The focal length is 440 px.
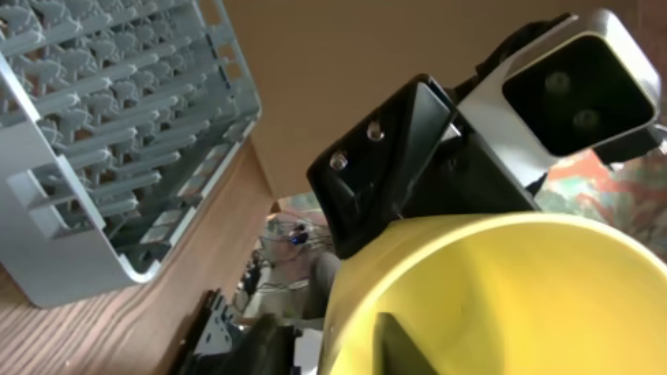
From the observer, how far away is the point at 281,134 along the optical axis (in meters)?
0.94

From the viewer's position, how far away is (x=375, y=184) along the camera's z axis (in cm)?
17.6

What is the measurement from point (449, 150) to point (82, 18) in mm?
485

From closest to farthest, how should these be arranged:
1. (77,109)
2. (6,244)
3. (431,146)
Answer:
(431,146) < (6,244) < (77,109)

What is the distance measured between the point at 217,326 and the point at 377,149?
52.6 cm

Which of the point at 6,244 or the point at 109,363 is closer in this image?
the point at 6,244

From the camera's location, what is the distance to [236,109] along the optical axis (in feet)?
2.46

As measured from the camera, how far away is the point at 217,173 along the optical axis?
1.872ft

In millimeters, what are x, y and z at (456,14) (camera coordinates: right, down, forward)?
(227, -322, 812)

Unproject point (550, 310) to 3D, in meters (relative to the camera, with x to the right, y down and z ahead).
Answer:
(0.062, 0.035, 0.127)

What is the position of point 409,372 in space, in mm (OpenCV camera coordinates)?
(11, 28, 67)

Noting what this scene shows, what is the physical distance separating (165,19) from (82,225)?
412mm

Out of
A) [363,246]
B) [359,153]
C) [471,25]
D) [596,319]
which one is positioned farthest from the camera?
[471,25]

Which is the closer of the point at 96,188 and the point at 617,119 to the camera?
the point at 617,119

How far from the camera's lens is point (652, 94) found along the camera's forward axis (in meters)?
0.16

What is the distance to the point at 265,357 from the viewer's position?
7.4 centimetres

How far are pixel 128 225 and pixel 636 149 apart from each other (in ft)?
1.53

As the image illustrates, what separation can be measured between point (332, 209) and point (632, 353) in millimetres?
100

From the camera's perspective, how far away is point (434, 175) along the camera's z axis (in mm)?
195

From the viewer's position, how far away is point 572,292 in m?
0.12

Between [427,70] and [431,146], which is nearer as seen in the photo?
[431,146]

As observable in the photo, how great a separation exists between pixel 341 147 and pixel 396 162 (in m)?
0.04

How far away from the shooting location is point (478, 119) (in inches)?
7.65
